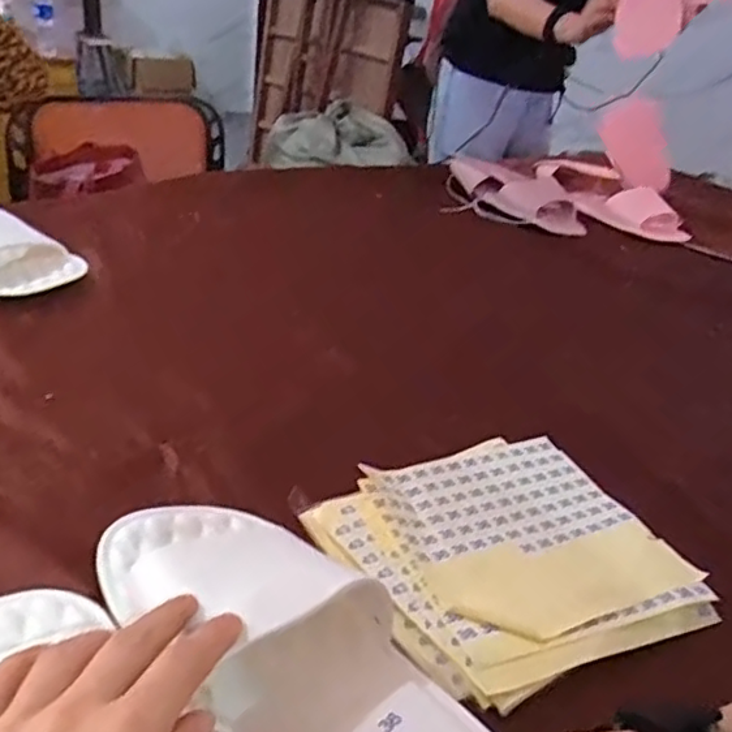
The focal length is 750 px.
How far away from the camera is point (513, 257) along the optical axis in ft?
3.902

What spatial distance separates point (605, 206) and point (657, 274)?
0.142m

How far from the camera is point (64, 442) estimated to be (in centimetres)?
51.2

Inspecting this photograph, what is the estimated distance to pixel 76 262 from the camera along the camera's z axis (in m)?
0.736

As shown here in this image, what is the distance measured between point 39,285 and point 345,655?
48.6 centimetres

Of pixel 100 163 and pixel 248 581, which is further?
pixel 100 163

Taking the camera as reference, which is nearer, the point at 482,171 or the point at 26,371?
the point at 26,371

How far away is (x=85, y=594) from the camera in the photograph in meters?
0.390

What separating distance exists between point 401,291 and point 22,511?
89.0 centimetres

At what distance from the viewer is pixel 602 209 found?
1.189 meters

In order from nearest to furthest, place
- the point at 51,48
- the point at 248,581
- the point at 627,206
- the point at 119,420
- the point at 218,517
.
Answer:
the point at 248,581
the point at 218,517
the point at 119,420
the point at 627,206
the point at 51,48

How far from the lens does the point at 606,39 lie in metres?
1.422

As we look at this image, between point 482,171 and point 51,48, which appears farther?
point 51,48

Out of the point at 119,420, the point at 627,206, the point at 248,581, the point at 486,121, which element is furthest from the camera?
the point at 486,121

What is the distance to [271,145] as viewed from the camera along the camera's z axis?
2737mm

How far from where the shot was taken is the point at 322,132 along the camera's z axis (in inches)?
110.71

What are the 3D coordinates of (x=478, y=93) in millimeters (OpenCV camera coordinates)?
(236, -572, 1572)

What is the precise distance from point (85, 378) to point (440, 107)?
138.5 centimetres

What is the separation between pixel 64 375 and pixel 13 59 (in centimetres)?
60.1

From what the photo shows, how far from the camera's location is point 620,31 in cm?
133.1

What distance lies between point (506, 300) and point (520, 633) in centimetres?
90.1

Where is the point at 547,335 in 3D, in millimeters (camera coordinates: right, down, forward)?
(311, -52, 1283)

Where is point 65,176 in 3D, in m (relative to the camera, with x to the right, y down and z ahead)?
(-0.561, -0.354, 1.400)
